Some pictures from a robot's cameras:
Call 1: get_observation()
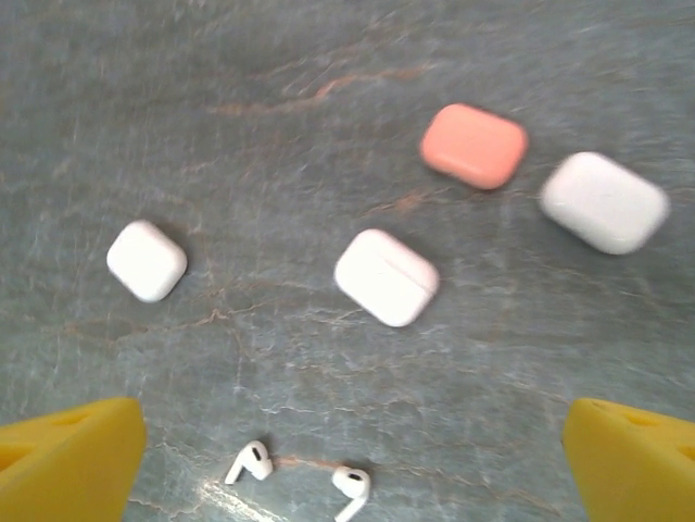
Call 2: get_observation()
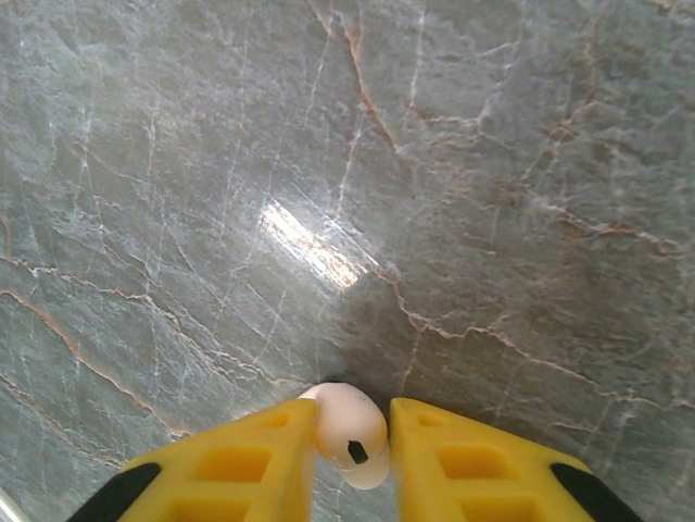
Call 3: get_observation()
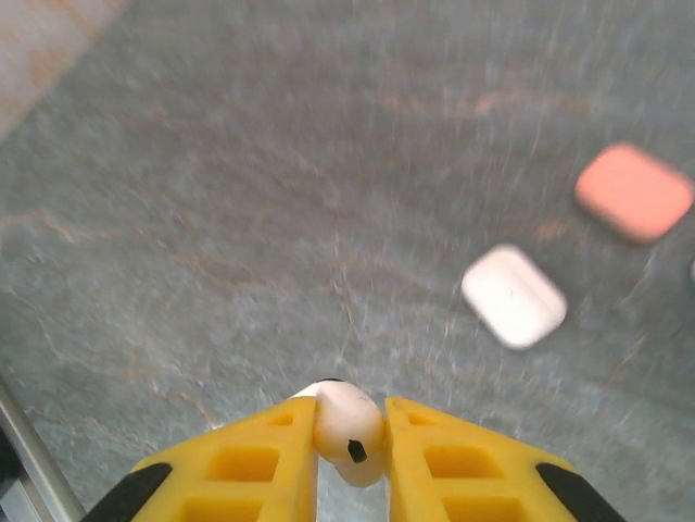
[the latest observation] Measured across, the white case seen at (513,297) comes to 0.060 m.
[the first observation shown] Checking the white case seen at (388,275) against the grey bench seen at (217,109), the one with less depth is the white case.
